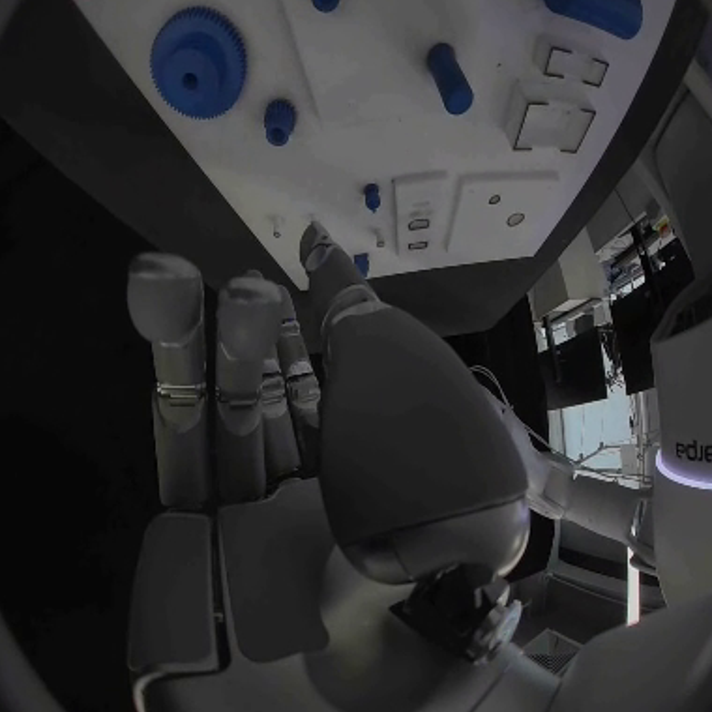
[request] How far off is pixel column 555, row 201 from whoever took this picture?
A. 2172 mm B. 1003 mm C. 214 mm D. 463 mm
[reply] C
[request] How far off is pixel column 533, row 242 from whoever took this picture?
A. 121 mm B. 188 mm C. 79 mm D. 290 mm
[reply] D
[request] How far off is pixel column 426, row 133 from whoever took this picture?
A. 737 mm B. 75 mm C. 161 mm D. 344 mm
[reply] C
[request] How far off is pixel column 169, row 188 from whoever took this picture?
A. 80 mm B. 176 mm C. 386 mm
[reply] B
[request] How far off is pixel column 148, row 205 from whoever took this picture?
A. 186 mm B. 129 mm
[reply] A
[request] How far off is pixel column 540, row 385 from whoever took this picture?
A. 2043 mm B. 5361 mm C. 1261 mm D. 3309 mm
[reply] C
